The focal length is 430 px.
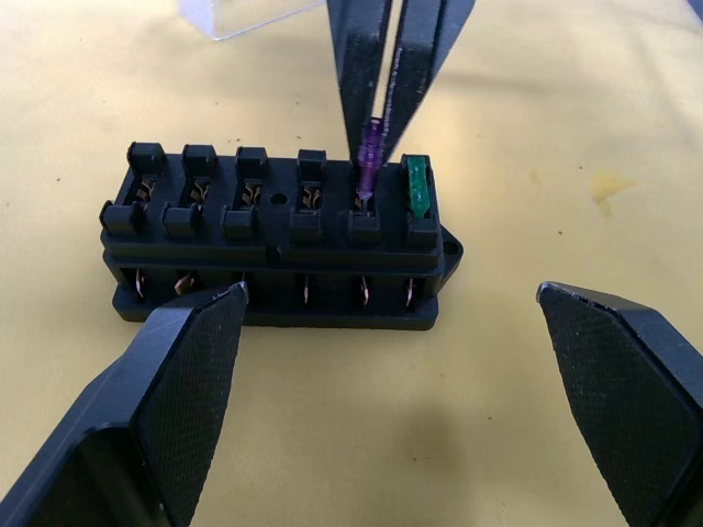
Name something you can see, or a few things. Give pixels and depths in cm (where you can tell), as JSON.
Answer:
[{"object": "green fuse", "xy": [415, 186], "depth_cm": 11.7}, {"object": "black fuse box", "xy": [279, 235], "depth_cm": 11.5}, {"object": "clear cover", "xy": [237, 14]}]

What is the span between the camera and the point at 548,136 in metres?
0.185

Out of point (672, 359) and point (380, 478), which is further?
point (380, 478)

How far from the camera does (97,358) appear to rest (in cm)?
12.2

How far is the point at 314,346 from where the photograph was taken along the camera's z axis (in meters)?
0.127

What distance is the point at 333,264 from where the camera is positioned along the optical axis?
0.115 metres

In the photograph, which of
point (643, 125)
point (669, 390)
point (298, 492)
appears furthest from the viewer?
point (643, 125)

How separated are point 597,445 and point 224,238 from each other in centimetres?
9.4

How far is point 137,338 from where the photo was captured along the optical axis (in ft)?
0.222

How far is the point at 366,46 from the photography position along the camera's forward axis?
0.094m

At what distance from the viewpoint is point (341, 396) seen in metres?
0.119

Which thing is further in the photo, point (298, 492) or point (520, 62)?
point (520, 62)

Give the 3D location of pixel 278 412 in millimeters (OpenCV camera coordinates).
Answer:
(-20, 40, 116)

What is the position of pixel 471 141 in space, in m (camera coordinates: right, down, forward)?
(0.050, -0.051, 0.181)

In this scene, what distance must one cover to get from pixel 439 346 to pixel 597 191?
95 millimetres

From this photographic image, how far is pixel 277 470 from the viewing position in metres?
0.107

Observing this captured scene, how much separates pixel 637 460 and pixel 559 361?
0.026 metres
